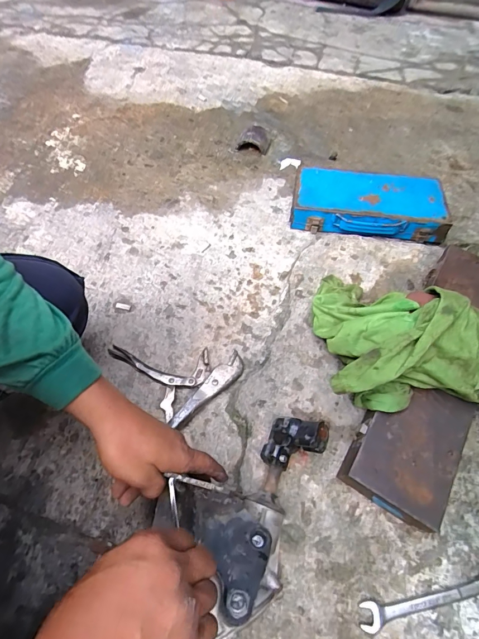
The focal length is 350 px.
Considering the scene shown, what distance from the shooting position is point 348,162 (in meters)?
0.914

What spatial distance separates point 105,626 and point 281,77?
1.353m

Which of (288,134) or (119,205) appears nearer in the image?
(119,205)

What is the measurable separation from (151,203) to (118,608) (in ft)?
2.416

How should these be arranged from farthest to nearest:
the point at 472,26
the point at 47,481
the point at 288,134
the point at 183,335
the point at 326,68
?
the point at 472,26
the point at 326,68
the point at 288,134
the point at 183,335
the point at 47,481

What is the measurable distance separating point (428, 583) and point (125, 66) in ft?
4.878

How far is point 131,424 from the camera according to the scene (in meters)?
0.339

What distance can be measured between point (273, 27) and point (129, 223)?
3.712 ft

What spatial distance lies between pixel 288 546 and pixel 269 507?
0.235 feet

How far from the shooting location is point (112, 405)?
1.114 ft

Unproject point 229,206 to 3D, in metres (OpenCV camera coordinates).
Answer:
(-0.022, -0.251, 0.792)

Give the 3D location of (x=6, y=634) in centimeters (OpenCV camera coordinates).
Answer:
(-26.8, 36.3, 40.8)

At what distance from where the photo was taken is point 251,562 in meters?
0.338

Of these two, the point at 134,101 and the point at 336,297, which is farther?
the point at 134,101

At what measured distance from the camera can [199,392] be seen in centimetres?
53.5

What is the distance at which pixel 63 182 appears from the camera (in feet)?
2.755

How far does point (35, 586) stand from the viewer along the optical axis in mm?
430

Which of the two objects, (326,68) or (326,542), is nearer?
(326,542)

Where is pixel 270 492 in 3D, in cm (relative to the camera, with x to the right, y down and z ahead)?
(3.6, 20.2, 41.5)

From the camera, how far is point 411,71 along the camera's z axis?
3.899 ft

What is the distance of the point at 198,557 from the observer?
276 mm

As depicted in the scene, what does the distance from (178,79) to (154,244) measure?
0.700 meters

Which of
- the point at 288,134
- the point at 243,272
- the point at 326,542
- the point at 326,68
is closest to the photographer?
the point at 326,542
